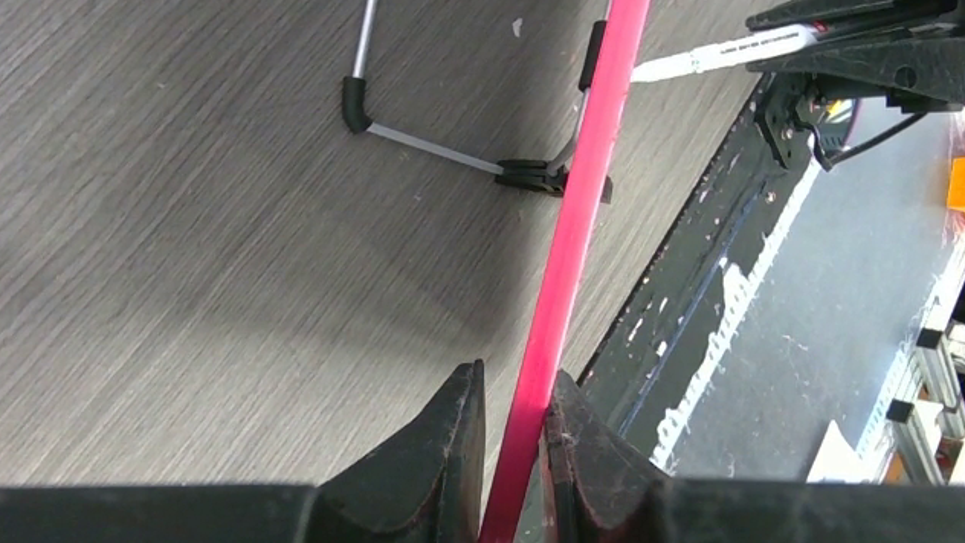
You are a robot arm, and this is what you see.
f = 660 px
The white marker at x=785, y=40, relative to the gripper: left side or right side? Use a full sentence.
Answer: The white marker at x=785, y=40 lies to the gripper's right.
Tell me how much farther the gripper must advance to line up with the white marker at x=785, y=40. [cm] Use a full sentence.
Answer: Projected onto the approach axis, the distance from the fingertips to the white marker at x=785, y=40 comes to 16.4 cm.
